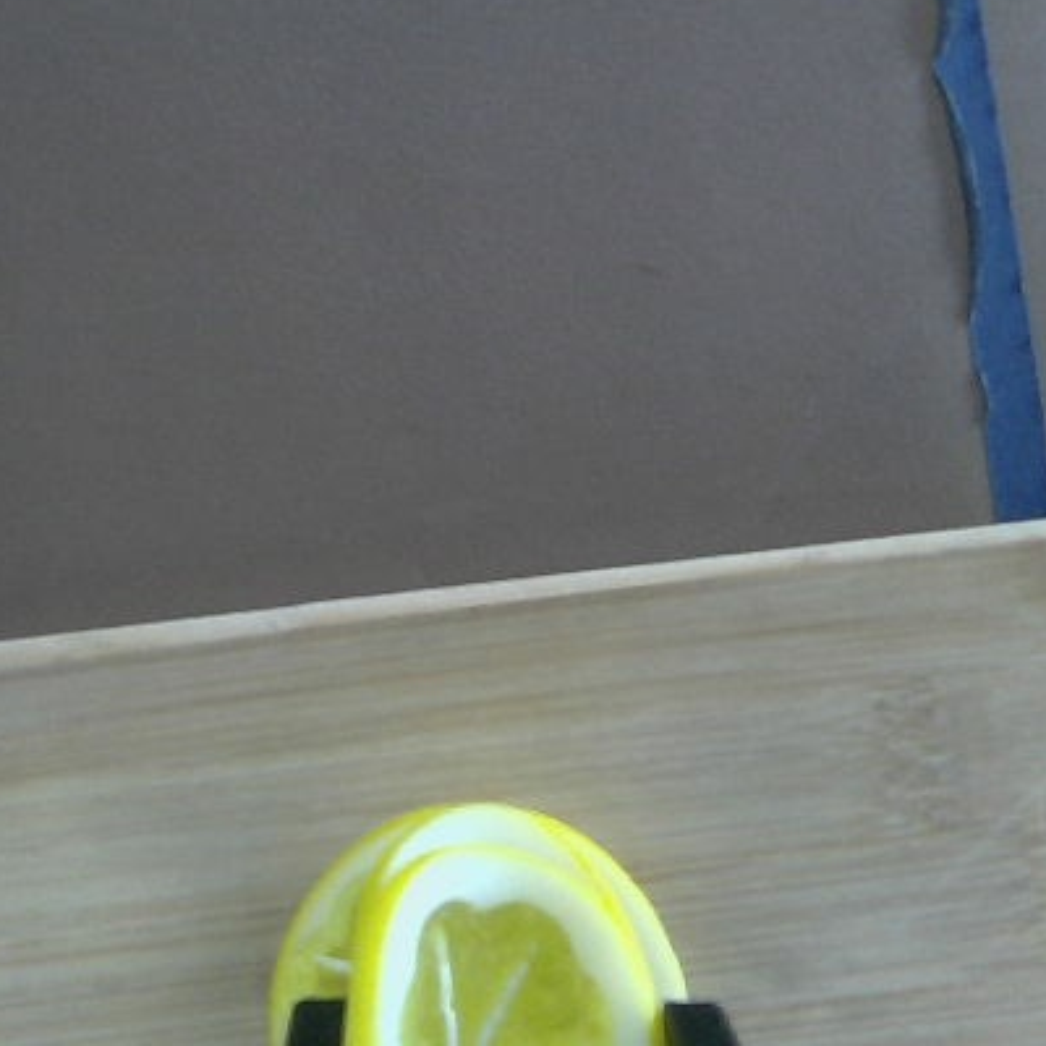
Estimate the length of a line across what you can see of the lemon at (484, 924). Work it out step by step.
Physical size: about 5.2 cm
Opposite edges: (291, 924), (660, 924)
Size in the image = 660 - 291 = 369 px
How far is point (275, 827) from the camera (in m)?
0.18
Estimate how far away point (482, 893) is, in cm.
15.3
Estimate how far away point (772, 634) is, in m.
0.18
